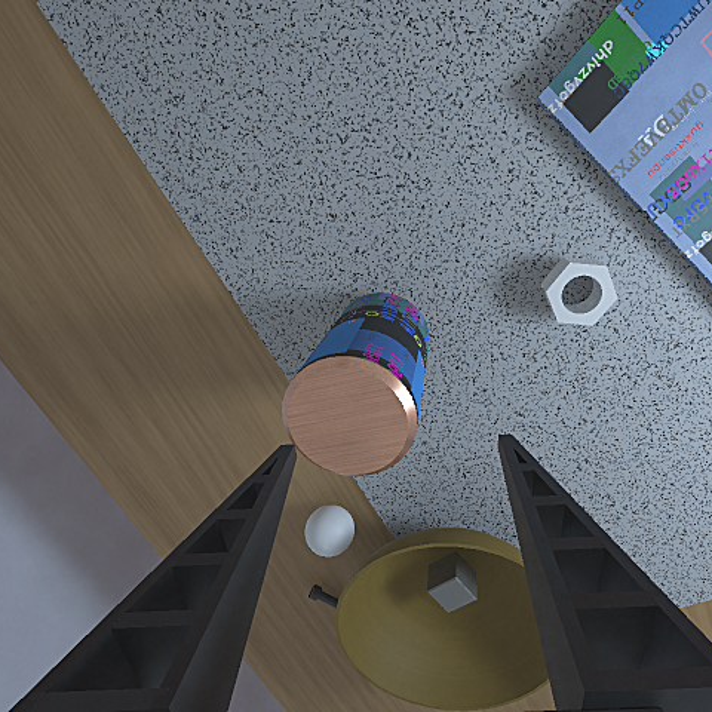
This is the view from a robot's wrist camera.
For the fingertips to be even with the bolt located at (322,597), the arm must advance 17 centimetres.
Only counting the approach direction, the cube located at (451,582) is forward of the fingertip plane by 13 centimetres.
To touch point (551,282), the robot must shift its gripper 9 centimetres right, 0 centimetres up and 16 centimetres forward.
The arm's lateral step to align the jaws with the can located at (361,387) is 2 centimetres left.
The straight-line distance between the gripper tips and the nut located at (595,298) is 20 centimetres.
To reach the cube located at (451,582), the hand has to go right.
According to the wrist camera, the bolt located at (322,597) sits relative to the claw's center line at 29 centimetres down.
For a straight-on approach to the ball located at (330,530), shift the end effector 6 centimetres left and 19 centimetres down.
